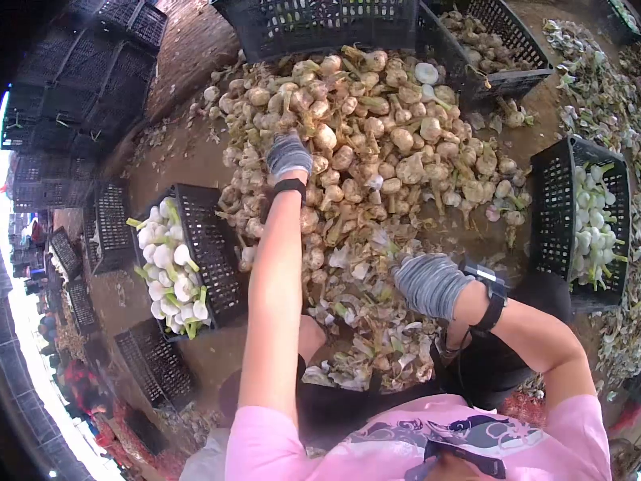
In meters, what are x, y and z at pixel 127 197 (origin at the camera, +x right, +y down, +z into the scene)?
(-1.072, -0.237, 1.024)

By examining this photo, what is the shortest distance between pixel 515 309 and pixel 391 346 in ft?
1.617

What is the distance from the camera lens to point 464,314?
0.241 m

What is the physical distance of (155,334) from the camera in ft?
2.484

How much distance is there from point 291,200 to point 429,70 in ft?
1.606

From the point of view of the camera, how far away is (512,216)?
0.521 meters

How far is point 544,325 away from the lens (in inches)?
7.79

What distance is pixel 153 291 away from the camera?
578 millimetres

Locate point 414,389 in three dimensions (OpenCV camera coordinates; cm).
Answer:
(27.5, 45.7, 60.8)

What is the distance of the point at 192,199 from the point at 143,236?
204mm

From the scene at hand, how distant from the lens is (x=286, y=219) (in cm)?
36.4

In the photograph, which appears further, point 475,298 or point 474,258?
point 474,258

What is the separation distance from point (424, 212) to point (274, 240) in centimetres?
48.3

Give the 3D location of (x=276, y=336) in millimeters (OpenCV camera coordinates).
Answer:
(-51, 107, 261)

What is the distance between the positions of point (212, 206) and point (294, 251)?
593mm

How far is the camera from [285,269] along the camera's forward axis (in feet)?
1.050

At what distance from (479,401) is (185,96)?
69.45 inches

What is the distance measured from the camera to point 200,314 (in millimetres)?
590

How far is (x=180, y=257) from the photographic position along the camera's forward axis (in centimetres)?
59.1

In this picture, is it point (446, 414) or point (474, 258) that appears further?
point (474, 258)
